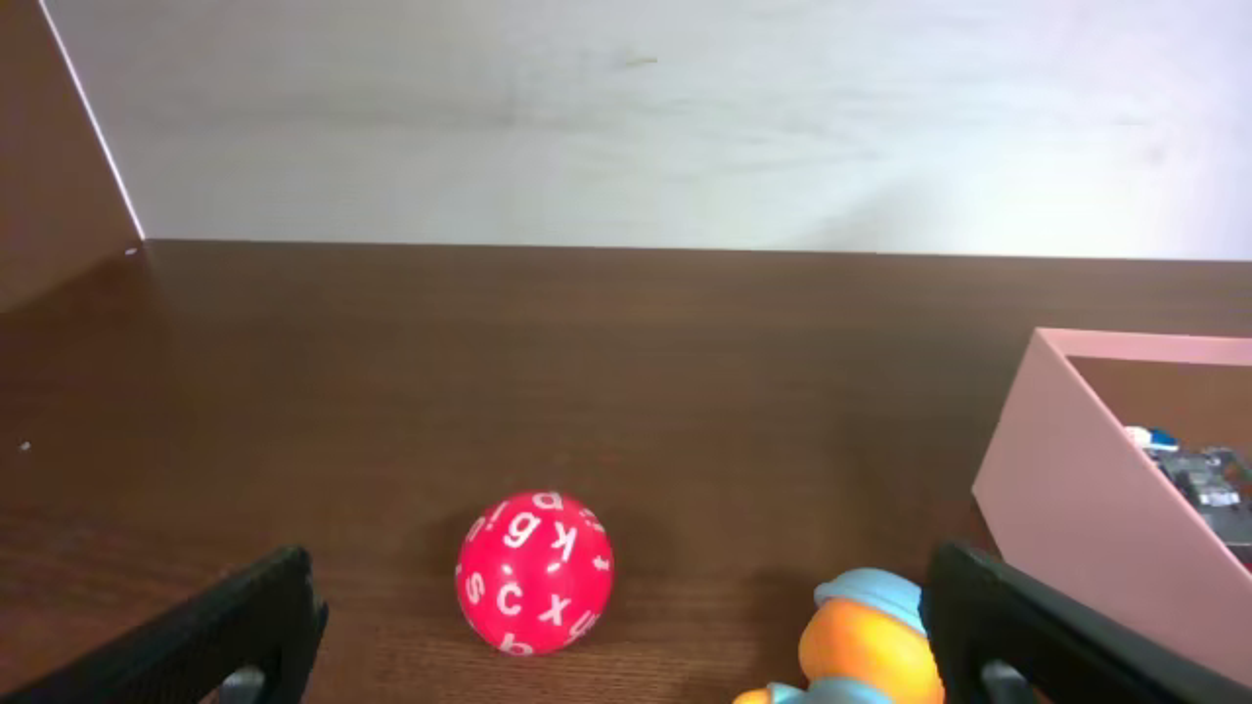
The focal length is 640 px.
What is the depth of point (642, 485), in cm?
34.7
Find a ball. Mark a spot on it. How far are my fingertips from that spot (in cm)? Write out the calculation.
Where the fingertips would meet: at (622, 578), depth ~ 9.5 cm
Ball: at (536, 554), depth ~ 23.9 cm
Forward = object depth - fingertip depth = 23.9 - 9.5 = 14.4 cm
Right of the fingertips ~ -3.4 cm
Down from the fingertips ~ 4.2 cm
Total distance = sqrt(forward**2 + right**2 + down**2) = sqrt(14.4**2 + (-3.4)**2 + 4.2**2) = 15.4 cm
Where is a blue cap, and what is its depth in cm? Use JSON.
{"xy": [867, 585], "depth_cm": 23.6}
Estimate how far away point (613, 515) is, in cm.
32.9
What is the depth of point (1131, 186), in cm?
56.2
